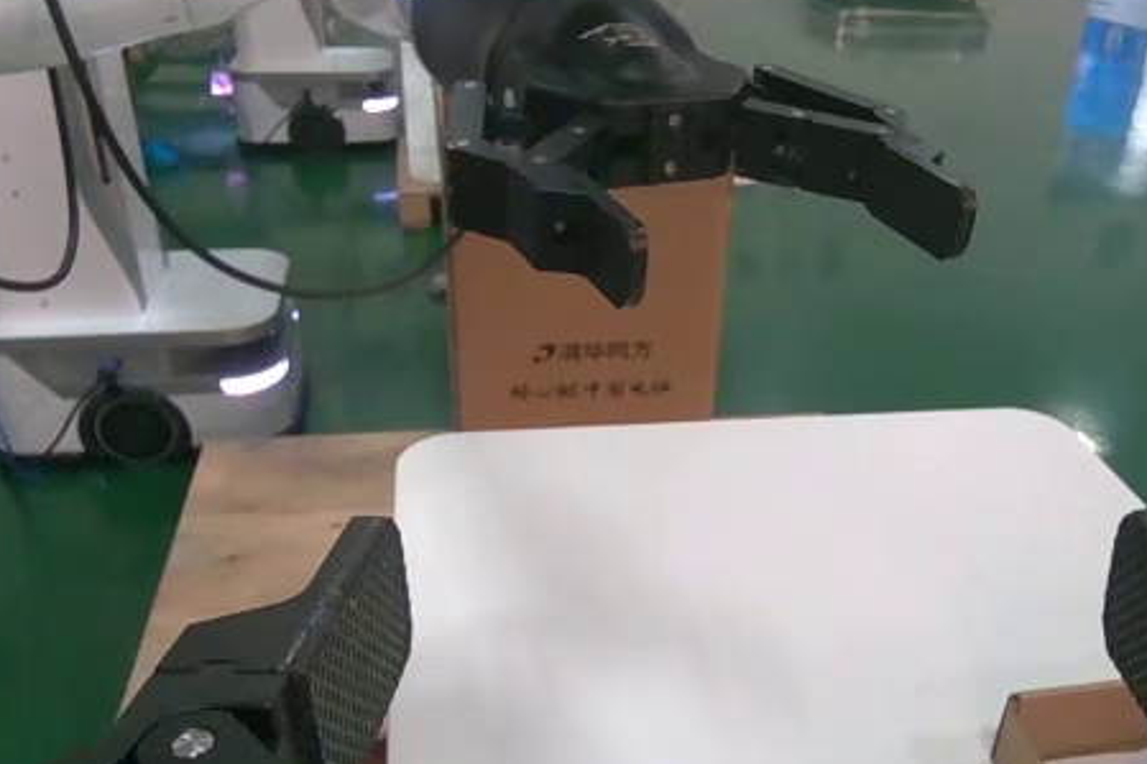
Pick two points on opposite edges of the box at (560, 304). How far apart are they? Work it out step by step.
Physical size ≈ 43.2 cm
Edge pixels: (452, 310), (725, 297)
Size in the image = √((725 - 452)² + (310 - 297)²) = 273 px
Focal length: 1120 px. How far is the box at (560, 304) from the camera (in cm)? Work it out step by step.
Distance from the camera = focal length · physical size / size in the image = 1120 · 43.2 / 273 = 177.2 cm
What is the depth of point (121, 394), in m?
2.344
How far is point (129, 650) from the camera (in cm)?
190.8
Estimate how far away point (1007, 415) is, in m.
0.957
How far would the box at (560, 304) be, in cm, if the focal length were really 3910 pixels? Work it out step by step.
Distance from the camera = focal length · physical size / size in the image = 3910 · 43.2 / 273 = 618.7 cm
